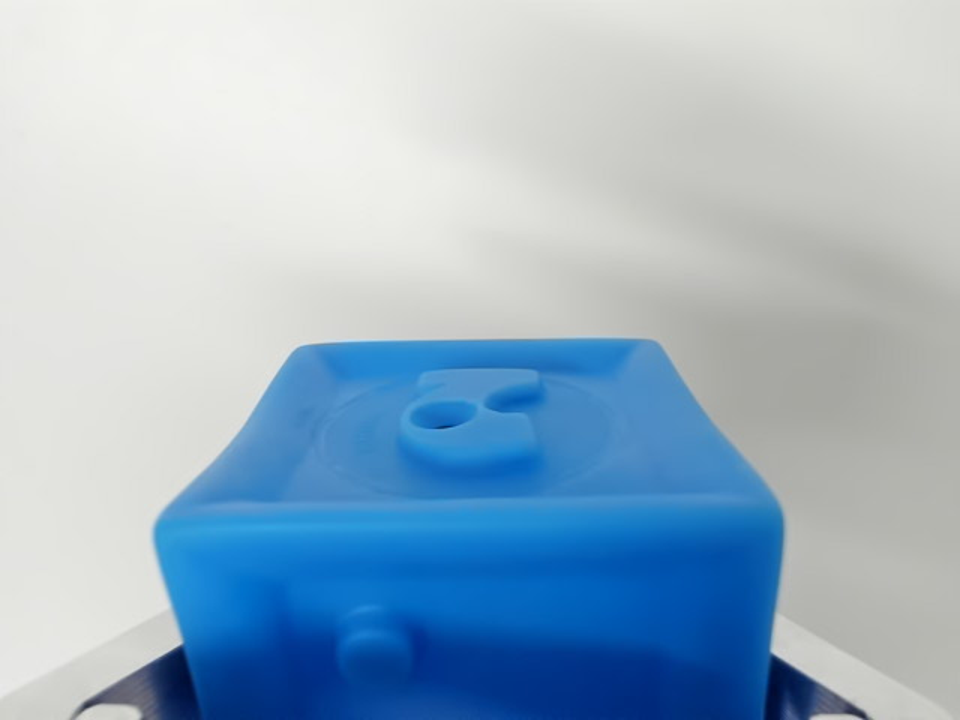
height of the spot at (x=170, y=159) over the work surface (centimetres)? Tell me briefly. Its height is 0.0 centimetres.
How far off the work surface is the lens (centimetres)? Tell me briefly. It's 25.2 centimetres up.
